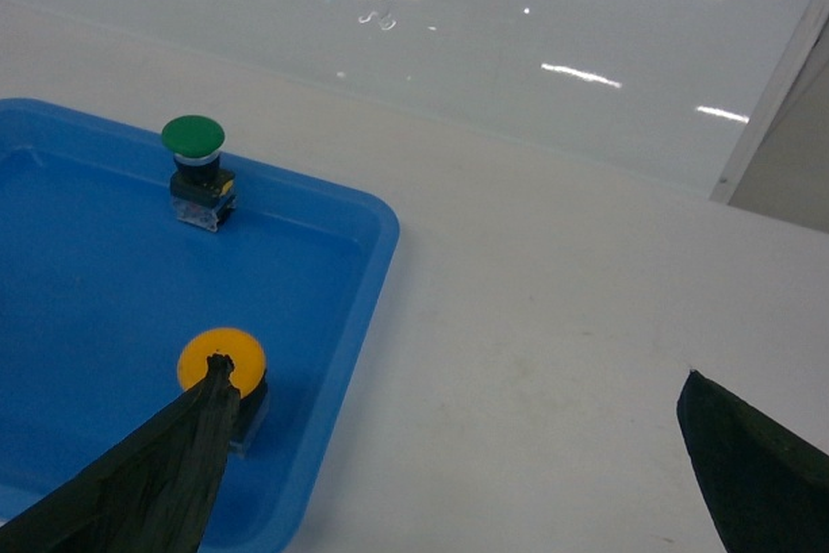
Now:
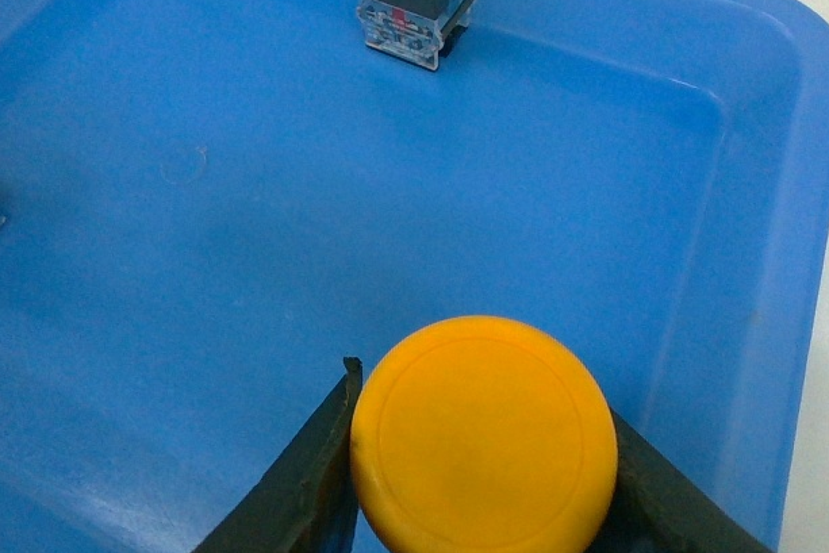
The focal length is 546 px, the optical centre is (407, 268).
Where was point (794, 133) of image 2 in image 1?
[371, 259]
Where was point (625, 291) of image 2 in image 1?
[306, 334]
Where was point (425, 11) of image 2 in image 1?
[206, 205]
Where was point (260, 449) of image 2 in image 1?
[114, 423]
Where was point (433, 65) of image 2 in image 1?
[214, 229]
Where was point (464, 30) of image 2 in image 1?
[233, 210]
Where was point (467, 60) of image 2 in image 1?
[235, 224]
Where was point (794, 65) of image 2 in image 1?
[378, 229]
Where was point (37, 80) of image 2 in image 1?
out of view
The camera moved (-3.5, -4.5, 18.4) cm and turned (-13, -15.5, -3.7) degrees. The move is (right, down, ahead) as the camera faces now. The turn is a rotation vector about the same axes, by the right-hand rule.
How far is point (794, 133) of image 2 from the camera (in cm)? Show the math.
Same point in image 1: (371, 259)
Lens distortion: small
With the camera's turn undone = (371, 259) rotated by (13, 15.5, 3.7) degrees = (527, 133)
Disparity in x = 527 - 794 = -267 px
Pixels from centre = 527 - 407 = 120 px
Depth = (focal length * move right - pixels from centre * move ahead) / disparity = (546 * (-3.5) - 120 * 18.4) / (-267) = (-1911 - 2208) / (-267) = -4119 / (-267) = 15.4 cm
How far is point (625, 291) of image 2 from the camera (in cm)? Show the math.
Same point in image 1: (306, 334)
Lens distortion: small
With the camera's turn undone = (306, 334) rotated by (13, 15.5, 3.7) degrees = (456, 207)
Disparity in x = 456 - 625 = -169 px
Pixels from centre = 456 - 407 = 49 px
Depth = (focal length * move right - pixels from centre * move ahead) / disparity = (546 * (-3.5) - 49 * 18.4) / (-169) = (-1911 - 901.6) / (-169) = -2812.6 / (-169) = 16.6 cm
